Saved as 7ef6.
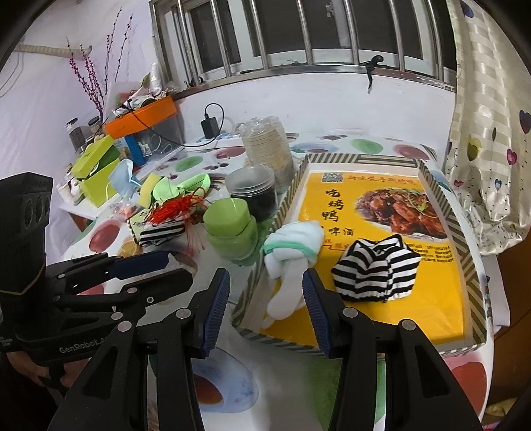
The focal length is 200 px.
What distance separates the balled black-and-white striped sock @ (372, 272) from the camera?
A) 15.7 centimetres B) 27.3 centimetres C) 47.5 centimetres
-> A
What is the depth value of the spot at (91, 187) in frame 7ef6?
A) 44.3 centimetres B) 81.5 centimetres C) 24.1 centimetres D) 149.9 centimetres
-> A
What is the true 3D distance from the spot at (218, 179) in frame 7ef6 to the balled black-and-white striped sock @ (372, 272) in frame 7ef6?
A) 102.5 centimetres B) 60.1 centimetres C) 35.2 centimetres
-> C
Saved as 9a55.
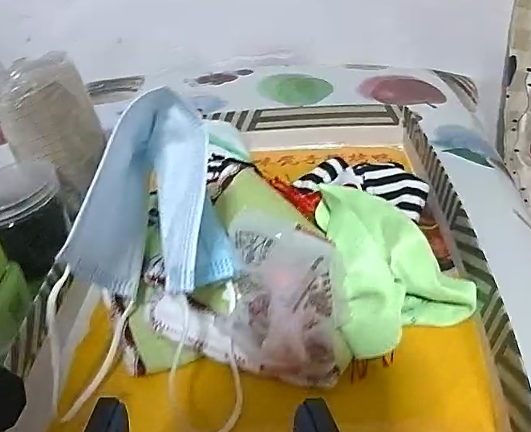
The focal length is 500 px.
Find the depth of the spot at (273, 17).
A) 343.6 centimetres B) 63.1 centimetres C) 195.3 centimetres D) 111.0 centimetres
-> B
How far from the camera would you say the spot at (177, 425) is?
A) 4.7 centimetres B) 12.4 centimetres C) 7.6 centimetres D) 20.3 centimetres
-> D
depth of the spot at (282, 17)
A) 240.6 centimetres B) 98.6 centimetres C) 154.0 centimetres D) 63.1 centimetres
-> D
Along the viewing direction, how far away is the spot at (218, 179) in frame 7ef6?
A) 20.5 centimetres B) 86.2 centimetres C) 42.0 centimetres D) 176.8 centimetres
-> C
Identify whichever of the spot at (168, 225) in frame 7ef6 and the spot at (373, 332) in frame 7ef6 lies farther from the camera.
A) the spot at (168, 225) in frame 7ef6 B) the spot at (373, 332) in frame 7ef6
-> A
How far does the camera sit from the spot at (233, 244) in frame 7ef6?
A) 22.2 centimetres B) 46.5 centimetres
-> A
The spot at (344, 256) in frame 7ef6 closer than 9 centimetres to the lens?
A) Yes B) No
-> B
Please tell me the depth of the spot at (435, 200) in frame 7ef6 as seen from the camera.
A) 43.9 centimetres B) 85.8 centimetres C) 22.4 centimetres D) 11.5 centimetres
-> C
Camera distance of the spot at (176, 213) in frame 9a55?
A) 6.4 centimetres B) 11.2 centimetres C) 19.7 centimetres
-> C
